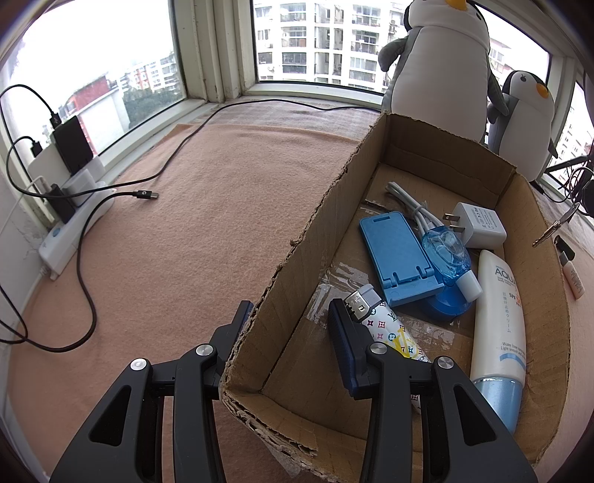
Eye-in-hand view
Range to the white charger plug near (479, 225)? 13.7 cm
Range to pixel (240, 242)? 16.8 cm
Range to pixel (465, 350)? 10.5 cm
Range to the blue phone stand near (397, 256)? 13.8 cm
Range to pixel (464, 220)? 14.6 cm
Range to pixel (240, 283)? 14.7 cm
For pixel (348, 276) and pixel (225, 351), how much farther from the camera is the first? 7.1 cm
